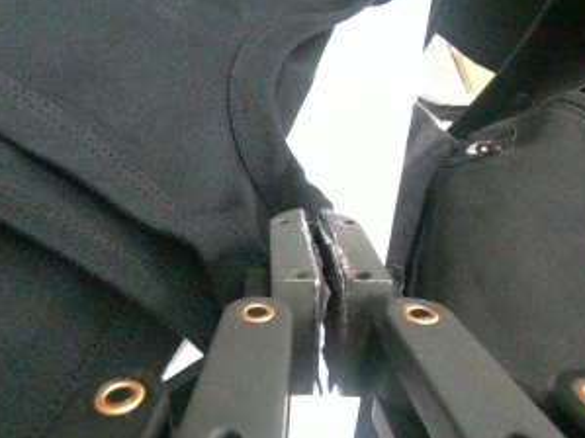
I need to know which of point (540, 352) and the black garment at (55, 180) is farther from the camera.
I'd go with point (540, 352).

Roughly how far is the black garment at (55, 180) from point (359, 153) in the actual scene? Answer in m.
Roughly 0.12 meters.

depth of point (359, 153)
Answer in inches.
About 7 inches from the camera.

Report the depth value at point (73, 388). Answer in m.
0.10 meters, roughly.

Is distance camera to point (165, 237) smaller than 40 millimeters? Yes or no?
No.

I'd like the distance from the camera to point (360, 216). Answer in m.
Roughly 0.17 meters from the viewpoint.

